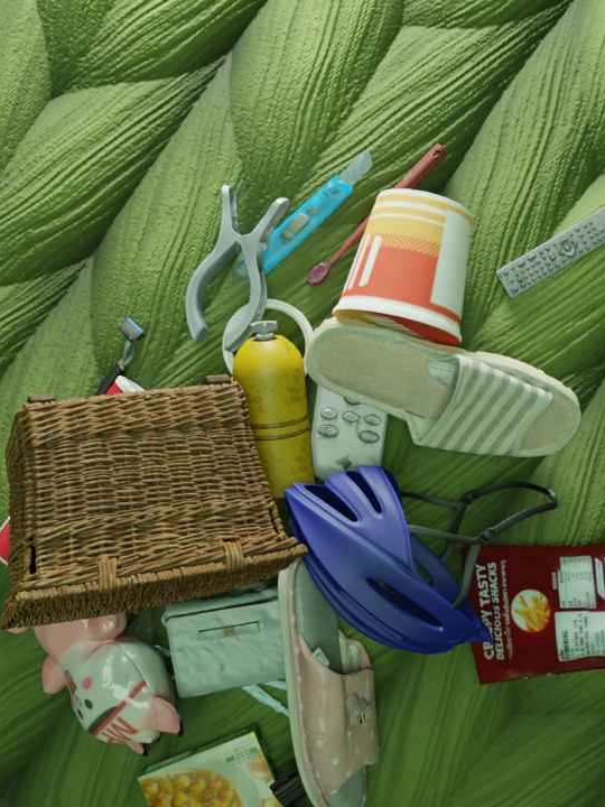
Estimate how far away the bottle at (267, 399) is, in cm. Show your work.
Opposite edges: (254, 322), (307, 482)
Actual span parallel to the image plane: about 16.4 cm
Span in pixels = sqrt((307 - 254)^2 + (482 - 322)^2) = 169 px
Focal length: about 1030 px
Distance from the camera = focal length * actual span / span in pixels = 1030 * 16.4 / 169 = 100.0 cm
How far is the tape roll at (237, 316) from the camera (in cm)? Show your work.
Opposite edges: (222, 354), (308, 320)
Actual span parallel to the image plane: about 9.4 cm
Span in pixels = sqrt((308 - 222)^2 + (354 - 320)^2) = 92 px
Distance from the camera = focal length * actual span / span in pixels = 1030 * 9.4 / 92 = 105.2 cm
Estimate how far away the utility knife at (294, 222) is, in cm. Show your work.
Opposite edges: (241, 278), (371, 158)
Actual span parallel to the image plane: about 17.8 cm
Span in pixels = sqrt((371 - 241)^2 + (278 - 158)^2) = 177 px
Distance from the camera = focal length * actual span / span in pixels = 1030 * 17.8 / 177 = 103.6 cm
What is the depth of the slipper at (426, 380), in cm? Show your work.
Opposite edges: (305, 364), (578, 428)
Actual span parallel to the image plane: about 26.8 cm
Span in pixels = sqrt((578 - 305)^2 + (428 - 364)^2) = 280 px
Distance from the camera = focal length * actual span / span in pixels = 1030 * 26.8 / 280 = 98.6 cm
